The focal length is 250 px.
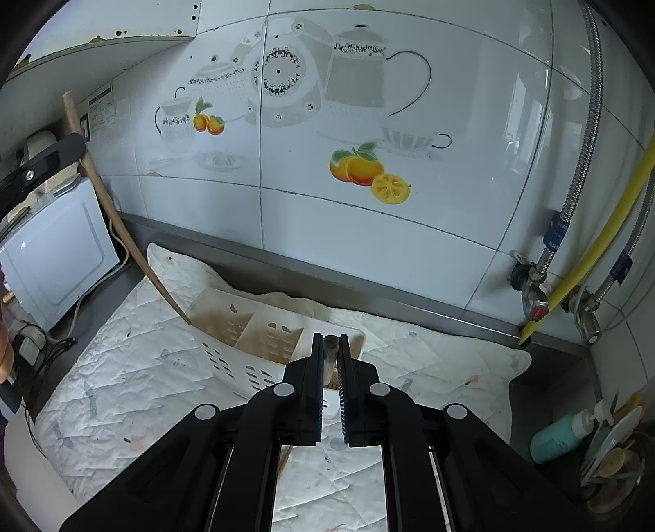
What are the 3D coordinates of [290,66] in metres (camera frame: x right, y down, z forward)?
(-0.042, -0.246, 0.212)

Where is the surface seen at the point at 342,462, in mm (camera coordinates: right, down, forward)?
(20, 238, 262)

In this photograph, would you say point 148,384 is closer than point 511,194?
No

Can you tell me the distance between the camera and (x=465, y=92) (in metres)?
0.176

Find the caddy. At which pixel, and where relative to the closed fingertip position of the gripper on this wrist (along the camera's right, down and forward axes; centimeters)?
(229,356), offset (-10.4, 4.6, 11.4)

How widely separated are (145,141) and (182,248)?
236 mm

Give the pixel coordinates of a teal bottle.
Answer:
(557, 438)

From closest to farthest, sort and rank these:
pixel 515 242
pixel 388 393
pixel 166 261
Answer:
pixel 388 393 < pixel 515 242 < pixel 166 261

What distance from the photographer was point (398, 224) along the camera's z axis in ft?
0.980

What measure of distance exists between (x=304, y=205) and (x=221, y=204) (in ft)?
0.493

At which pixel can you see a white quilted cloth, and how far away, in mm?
(123, 389), 279 mm

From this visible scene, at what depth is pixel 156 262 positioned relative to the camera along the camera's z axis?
0.467 metres

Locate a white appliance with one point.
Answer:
[53, 254]

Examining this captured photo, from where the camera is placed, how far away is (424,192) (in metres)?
0.263

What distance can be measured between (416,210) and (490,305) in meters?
0.186

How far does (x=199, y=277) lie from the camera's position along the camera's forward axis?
441 millimetres

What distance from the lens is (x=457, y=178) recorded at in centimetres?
23.8

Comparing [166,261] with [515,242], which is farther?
[166,261]

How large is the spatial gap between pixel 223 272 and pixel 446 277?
1.203 ft

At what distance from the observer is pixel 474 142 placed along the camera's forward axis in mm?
206

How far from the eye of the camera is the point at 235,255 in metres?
0.399
